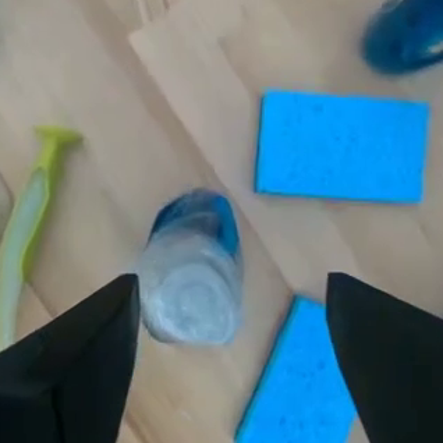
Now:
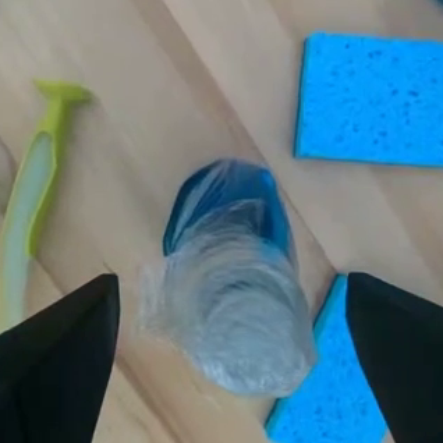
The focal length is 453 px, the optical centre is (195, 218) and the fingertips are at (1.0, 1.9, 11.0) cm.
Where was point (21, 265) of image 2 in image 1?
[14, 287]
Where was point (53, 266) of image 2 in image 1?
[43, 290]
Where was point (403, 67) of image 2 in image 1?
[344, 118]
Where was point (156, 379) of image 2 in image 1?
[134, 395]
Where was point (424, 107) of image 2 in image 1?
[362, 151]
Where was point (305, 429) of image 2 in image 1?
[271, 440]
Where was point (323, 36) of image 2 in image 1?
[277, 93]
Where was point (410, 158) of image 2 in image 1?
[353, 193]
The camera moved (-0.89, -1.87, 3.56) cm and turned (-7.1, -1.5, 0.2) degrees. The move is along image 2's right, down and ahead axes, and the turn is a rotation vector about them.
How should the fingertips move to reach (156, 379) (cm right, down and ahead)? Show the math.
In image 1: (134, 395)
Lens distortion: small
With the camera's turn undone = (134, 395) rotated by (7.1, 1.5, -0.2) degrees = (149, 333)
Parallax in y = 333 - 379 = -46 px
Pixels from centre = 333 - 218 = 115 px
Depth = (focal length · move down - pixels from centre · move ahead) / parallax = (453 · (-1.87) - 115 · 3.56) / (-46) = (-847.11 - 409.4) / (-46) = -1256.51 / (-46) = 27.3 cm
Right of the camera = (x - centre x) · depth / focal length = (156 - 195) · 27.3 / 453 = -2.4 cm
Down from the camera = (y - centre y) · depth / focal length = (379 - 218) · 27.3 / 453 = 9.7 cm
Offset = (right, down, depth) - fingertips = (-2.4, 9.7, 27.3) - (1.0, 1.9, 11.0) = (-3.4, 7.8, 16.3) cm
Is that point where the fingertips would close? no
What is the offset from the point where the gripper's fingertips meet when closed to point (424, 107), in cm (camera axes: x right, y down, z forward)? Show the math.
In image 1: (362, 151)
Lens distortion: small
With the camera's turn undone = (362, 151) rotated by (7.1, 1.5, -0.2) degrees = (380, 91)
Parallax in x = 380 - 424 = -44 px
Pixels from centre = 380 - 195 = 185 px
Depth = (focal length · move right - pixels from centre · move ahead) / parallax = (453 · (-0.89) - 185 · 3.56) / (-44) = (-403.17 - 658.6) / (-44) = -1061.77 / (-44) = 24.1 cm
Right of the camera ≈ 12.3 cm
Down from the camera ≈ -6.0 cm
Offset = (right, down, depth) - fingertips = (12.3, -6.0, 24.1) - (1.0, 1.9, 11.0) = (11.3, -7.9, 13.1) cm
Is that point where the fingertips would close? no
